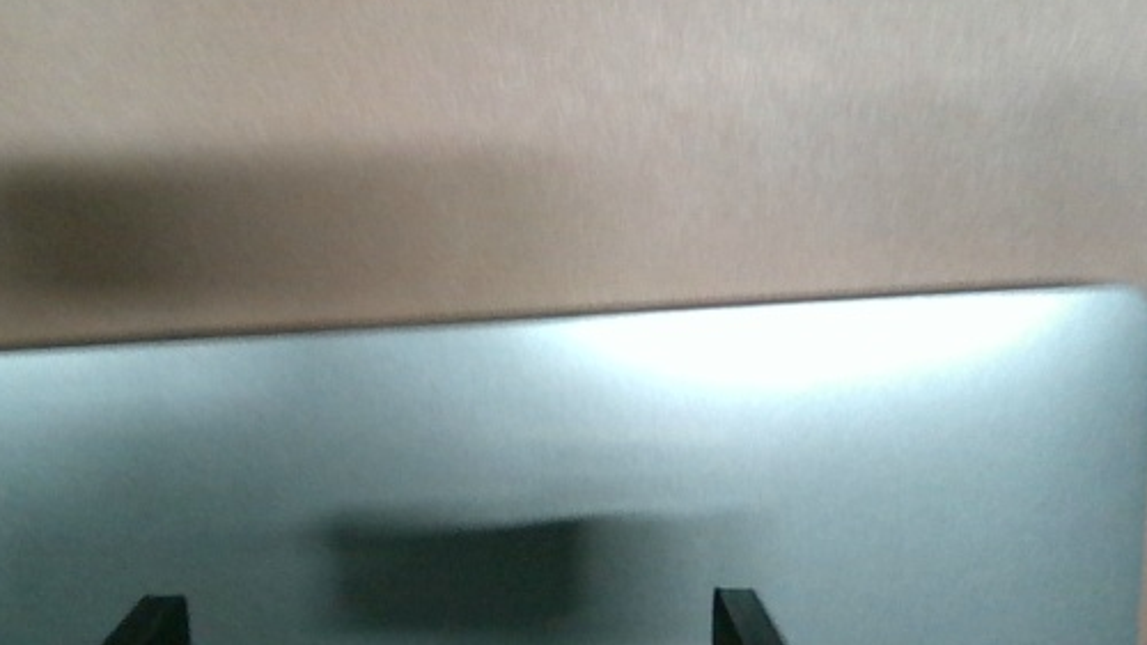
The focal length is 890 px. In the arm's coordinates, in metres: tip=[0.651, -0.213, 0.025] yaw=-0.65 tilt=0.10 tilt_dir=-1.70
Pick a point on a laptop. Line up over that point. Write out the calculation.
Laptop: pixel (430, 533)
Where the gripper would land: (457, 546)
Error right in the image ≈ -0.005 m
Error up in the image ≈ 0.004 m
Image right, in the arm's axes = (cos(yaw), sin(yaw)) = (cos(-0.65), sin(-0.65)) = (0.796, -0.605)
Image up, in the arm's axes = (-sin(yaw), cos(yaw)) = (0.605, 0.796)
Move = error right * image right + error up * image up = -0.005 * (0.796, -0.605) + 0.004 * (0.605, 0.796) = (-0.002, 0.006) m
New position = tip + move = (0.651, -0.213) + (-0.002, 0.006) = (0.649, -0.207) m
Distance to move = sqrt((-0.002)^2 + 0.006^2) = 0.006 m
Lined up already (within 0.02 m)? 0.006 < 0.02, so yes
